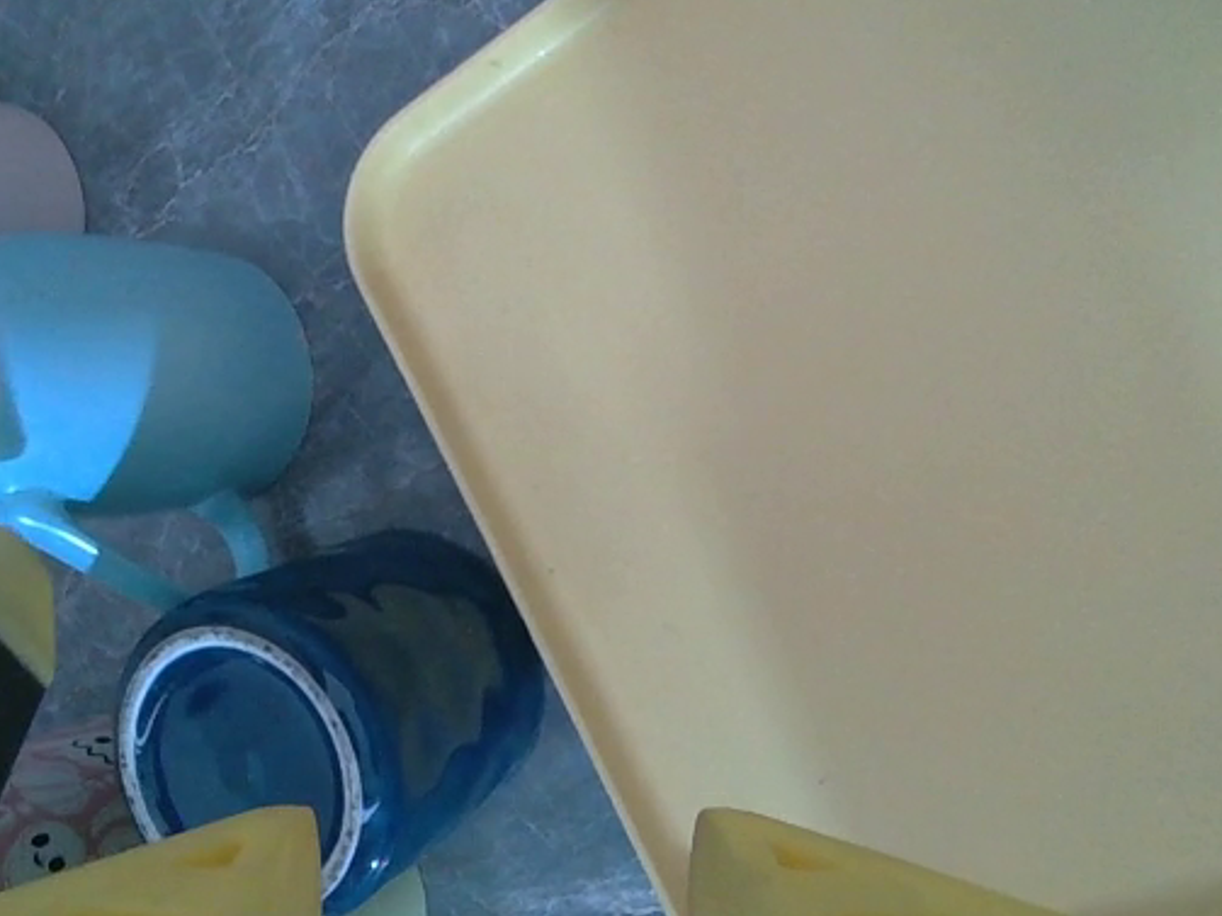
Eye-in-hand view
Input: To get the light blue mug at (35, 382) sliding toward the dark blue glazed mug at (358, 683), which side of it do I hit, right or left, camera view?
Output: left
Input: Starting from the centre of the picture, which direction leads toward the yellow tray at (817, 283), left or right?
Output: right
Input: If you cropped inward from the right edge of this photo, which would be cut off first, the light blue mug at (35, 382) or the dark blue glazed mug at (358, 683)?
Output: the dark blue glazed mug
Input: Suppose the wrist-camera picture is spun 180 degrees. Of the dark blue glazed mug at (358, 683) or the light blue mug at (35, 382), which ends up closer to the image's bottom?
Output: the light blue mug
